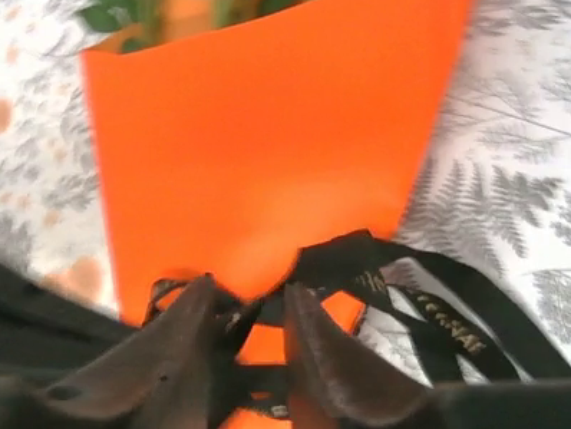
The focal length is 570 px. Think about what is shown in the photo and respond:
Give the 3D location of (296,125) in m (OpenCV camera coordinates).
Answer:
(0.007, -0.061, 0.387)

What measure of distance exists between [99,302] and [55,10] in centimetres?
30.6

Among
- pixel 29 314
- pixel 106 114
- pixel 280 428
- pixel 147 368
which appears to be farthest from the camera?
pixel 106 114

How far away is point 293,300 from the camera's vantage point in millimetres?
127

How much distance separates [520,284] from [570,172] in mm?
76

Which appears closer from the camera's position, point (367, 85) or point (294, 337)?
point (294, 337)

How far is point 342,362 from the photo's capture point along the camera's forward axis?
9.0cm

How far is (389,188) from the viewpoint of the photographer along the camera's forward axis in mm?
363

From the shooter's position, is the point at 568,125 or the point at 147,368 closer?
the point at 147,368

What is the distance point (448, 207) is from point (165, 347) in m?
0.32

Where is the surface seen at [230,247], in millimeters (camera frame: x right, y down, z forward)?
(-41, 24, 416)

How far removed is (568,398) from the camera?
3.5 cm

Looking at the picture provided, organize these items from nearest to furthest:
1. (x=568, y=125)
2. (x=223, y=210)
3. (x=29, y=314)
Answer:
(x=29, y=314) < (x=568, y=125) < (x=223, y=210)

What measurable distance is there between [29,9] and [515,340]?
0.56 metres

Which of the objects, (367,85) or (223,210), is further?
(223,210)

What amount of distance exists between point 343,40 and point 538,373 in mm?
244

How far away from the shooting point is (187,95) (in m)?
0.43

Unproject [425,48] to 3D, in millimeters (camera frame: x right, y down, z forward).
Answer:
(86, -103, 355)

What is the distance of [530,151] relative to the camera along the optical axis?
1.210 ft

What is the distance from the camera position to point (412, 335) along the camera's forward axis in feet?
1.28

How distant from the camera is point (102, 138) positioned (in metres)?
0.47

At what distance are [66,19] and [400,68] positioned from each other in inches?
14.74

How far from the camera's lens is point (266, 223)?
0.40 m
